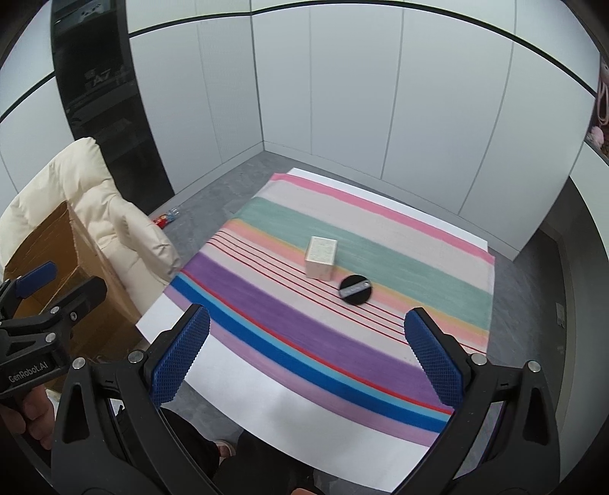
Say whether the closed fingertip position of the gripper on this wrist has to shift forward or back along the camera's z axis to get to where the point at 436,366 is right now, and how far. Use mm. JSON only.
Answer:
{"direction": "back", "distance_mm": 60}

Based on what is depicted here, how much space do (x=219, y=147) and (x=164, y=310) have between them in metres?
1.229

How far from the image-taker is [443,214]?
1.098m

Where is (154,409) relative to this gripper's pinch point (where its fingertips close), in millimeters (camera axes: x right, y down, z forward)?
(-42, 9, -88)

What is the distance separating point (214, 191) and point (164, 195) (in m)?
0.313

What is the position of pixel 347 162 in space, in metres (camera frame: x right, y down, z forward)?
(0.245, -0.449, 1.294)

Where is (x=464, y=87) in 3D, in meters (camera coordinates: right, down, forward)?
(0.648, -0.618, 0.635)

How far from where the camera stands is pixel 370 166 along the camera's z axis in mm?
1215

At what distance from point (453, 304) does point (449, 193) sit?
87.4 cm

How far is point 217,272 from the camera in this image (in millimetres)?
403

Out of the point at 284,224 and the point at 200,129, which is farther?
the point at 200,129

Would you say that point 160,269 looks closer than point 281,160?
Yes

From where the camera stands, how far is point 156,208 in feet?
3.727

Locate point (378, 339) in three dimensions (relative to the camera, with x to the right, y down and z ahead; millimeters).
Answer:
(112, 150, 319)

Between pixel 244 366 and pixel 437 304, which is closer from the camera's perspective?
pixel 244 366

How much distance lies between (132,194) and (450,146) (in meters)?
1.575

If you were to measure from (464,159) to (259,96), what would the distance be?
1.284 m

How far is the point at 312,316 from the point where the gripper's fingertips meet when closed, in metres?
0.234

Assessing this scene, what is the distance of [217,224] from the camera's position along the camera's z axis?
3.753 feet

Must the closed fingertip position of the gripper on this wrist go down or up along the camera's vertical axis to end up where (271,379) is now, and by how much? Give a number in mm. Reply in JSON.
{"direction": "down", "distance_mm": 159}

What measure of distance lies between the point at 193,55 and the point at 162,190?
2.534ft

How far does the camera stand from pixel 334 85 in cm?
100.4

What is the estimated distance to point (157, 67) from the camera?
0.717 meters

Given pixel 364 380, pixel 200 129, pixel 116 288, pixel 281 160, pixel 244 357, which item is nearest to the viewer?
pixel 364 380

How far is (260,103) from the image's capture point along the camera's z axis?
1.366m

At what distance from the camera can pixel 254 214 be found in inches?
19.80

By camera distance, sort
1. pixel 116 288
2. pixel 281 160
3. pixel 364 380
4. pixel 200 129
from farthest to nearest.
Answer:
1. pixel 281 160
2. pixel 200 129
3. pixel 116 288
4. pixel 364 380
